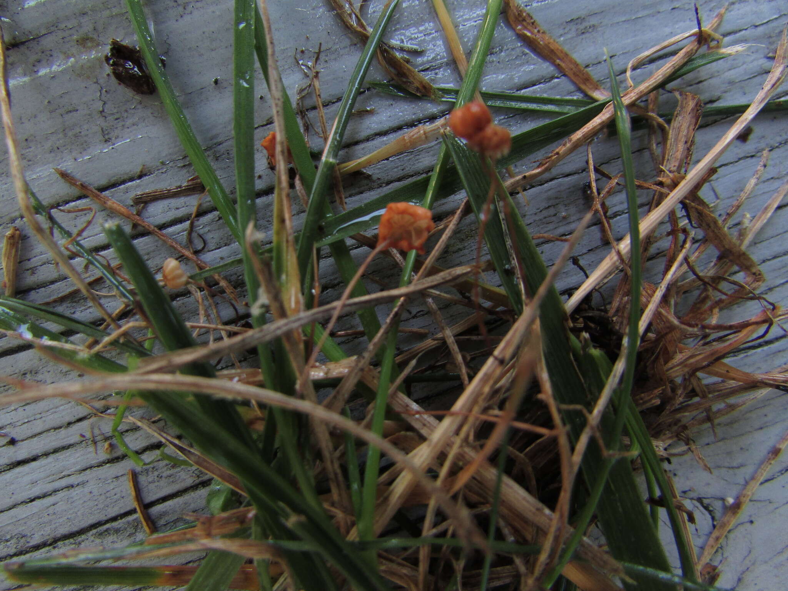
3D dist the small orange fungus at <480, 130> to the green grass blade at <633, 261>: 1.3 inches
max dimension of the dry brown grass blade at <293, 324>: 1.7 inches
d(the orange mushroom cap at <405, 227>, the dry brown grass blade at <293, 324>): 0.9 inches
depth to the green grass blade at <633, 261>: 3.1 inches
